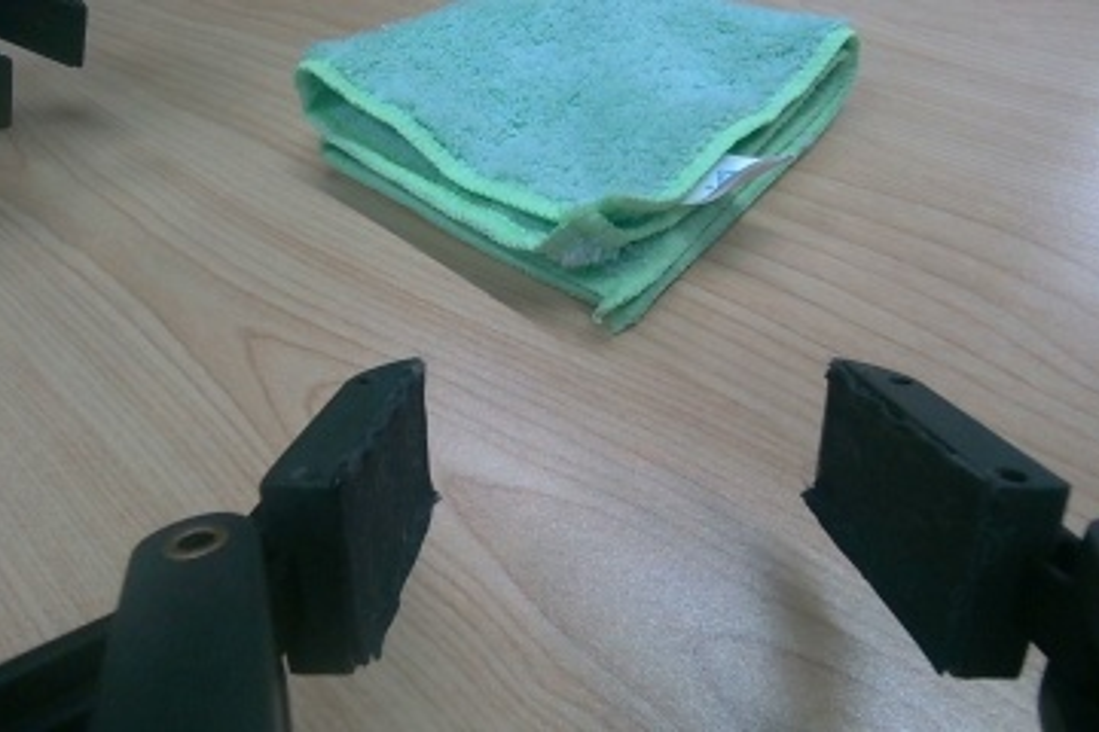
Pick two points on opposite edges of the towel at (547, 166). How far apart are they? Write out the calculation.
True size ~ 13.1 cm
Edge pixels: (334, 166), (786, 166)
Apparent size = 786 - 334 = 452 px
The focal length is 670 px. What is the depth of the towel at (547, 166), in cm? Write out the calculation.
Depth = focal length * true size / apparent size = 670 * 13.1 / 452 = 19.4 cm
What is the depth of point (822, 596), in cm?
11.4
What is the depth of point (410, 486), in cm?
8.4
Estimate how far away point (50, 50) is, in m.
0.233
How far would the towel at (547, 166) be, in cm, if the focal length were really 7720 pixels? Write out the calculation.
Depth = focal length * true size / apparent size = 7720 * 13.1 / 452 = 223.7 cm
